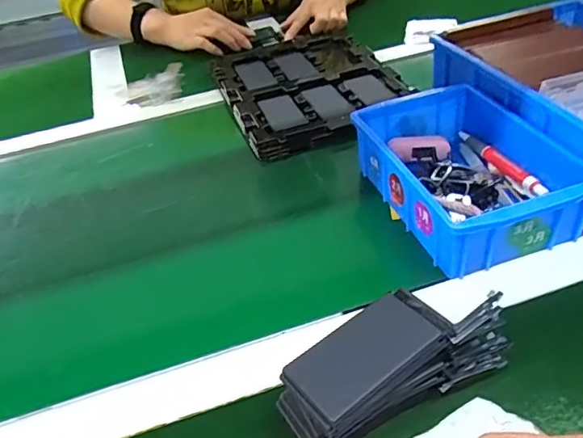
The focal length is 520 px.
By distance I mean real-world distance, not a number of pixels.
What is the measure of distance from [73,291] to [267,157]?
0.798 ft

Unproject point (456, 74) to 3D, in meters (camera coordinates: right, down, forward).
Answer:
(0.180, -0.157, 0.569)

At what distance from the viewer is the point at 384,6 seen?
1007 mm

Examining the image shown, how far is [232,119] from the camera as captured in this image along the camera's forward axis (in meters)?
0.65

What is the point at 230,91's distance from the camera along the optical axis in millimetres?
676

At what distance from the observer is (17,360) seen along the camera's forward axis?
16.42 inches

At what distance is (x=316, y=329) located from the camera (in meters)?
0.38

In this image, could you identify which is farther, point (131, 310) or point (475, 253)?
point (131, 310)

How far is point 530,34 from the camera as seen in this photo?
60.3 centimetres

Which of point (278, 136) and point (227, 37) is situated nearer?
point (278, 136)

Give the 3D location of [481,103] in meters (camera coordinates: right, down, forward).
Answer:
(0.184, -0.112, 0.508)

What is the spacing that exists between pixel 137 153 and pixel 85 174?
0.07 m

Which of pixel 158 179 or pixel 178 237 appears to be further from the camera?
pixel 158 179

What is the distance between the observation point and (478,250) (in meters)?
0.39

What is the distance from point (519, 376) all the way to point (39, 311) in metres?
0.38

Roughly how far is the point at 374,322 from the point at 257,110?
391 mm

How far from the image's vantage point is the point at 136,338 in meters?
0.48

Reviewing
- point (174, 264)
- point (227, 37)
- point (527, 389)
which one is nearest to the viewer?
point (527, 389)

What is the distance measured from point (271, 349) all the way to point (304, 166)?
0.24m

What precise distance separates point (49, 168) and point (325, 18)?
1.527ft

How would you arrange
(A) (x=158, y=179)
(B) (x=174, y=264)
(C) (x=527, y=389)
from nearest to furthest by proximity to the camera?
(C) (x=527, y=389) → (B) (x=174, y=264) → (A) (x=158, y=179)

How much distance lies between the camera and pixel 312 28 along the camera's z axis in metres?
0.83

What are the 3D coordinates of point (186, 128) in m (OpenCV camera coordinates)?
(-0.130, -0.113, 0.653)
